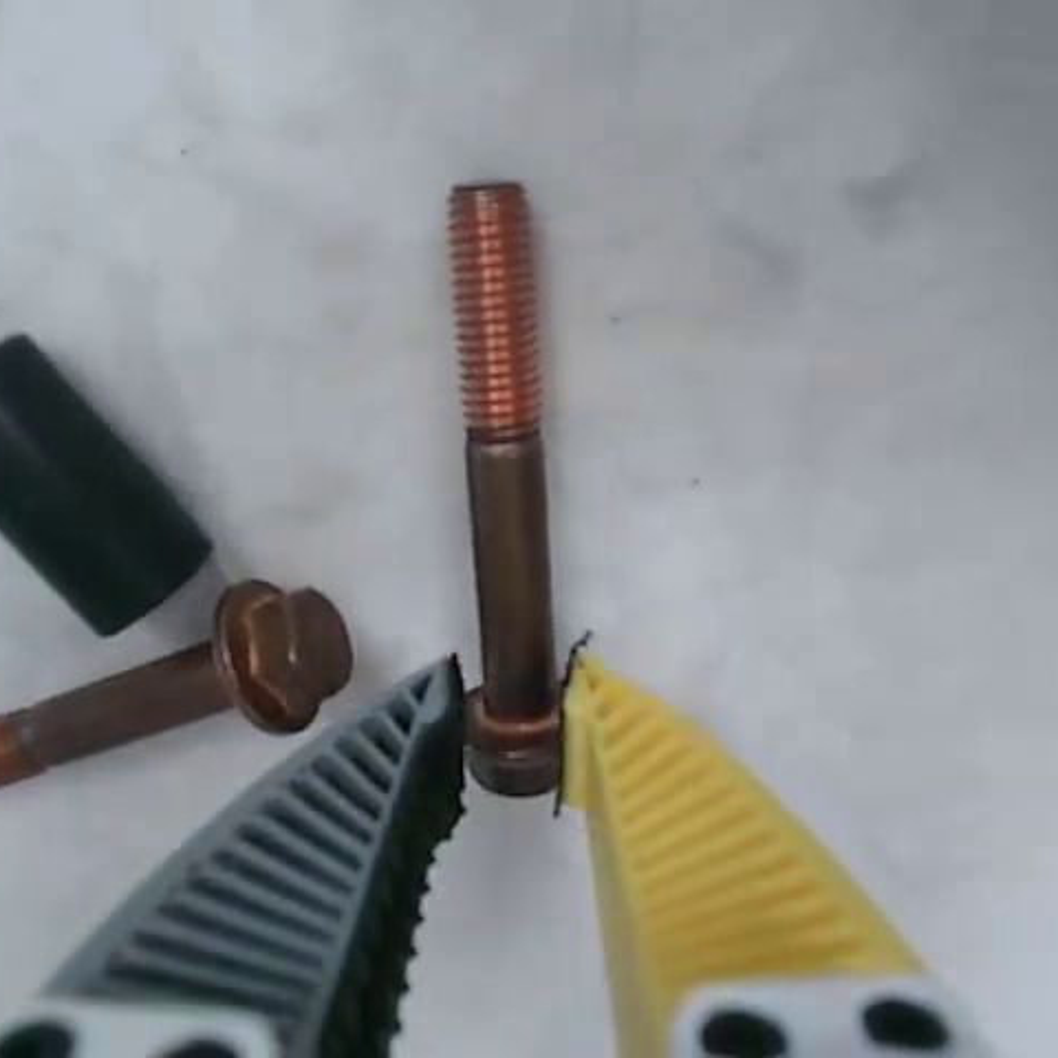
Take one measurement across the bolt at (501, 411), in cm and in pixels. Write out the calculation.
Physical size ≈ 7.5 cm
Edge pixels: (493, 183), (516, 795)
Size in the image = √((516 − 493)² + (795 − 183)²) = 612 px
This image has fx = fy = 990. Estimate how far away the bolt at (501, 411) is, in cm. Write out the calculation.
Distance from the camera = focal length × physical size ÷ size in the image = 990 × 7.5 ÷ 612 = 12.1 cm
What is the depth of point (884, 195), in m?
0.120
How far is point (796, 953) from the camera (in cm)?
8.4
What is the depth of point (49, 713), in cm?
14.3
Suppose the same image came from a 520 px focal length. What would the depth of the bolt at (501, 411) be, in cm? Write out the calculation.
Distance from the camera = focal length × physical size ÷ size in the image = 520 × 7.5 ÷ 612 = 6.4 cm
